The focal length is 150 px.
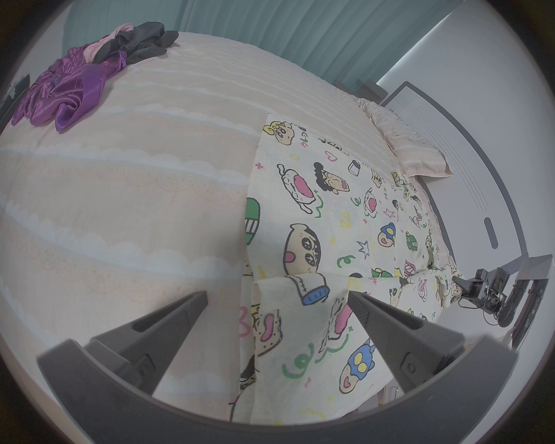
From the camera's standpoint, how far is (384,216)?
0.22 metres

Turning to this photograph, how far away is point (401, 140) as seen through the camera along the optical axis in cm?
52.7

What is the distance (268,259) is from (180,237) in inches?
2.42

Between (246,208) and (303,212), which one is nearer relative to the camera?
(246,208)

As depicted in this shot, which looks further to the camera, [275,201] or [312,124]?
[312,124]

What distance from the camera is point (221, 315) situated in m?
0.08

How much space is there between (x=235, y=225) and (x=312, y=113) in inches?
12.27

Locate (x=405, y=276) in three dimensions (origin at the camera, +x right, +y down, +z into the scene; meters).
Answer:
(0.203, 0.086, 0.182)

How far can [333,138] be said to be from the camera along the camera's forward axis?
0.26m

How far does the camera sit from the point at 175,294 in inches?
2.91

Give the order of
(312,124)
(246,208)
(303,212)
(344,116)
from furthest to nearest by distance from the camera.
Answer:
(344,116)
(312,124)
(303,212)
(246,208)

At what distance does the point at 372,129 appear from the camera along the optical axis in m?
0.55

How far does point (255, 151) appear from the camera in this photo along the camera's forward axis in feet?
0.49

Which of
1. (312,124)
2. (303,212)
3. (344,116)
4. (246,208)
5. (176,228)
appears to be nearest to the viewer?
(176,228)

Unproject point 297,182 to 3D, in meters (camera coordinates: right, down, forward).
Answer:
(0.022, -0.042, 0.155)

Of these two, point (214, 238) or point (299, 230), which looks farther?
point (299, 230)

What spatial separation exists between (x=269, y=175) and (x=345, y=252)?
0.11m

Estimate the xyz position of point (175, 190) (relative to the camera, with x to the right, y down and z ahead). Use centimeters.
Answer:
(-7.5, -2.4, 9.8)

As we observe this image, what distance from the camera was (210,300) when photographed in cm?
8.1

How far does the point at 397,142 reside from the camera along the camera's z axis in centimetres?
53.4

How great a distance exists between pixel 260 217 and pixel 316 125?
243 millimetres

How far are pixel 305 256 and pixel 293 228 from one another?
0.085 feet
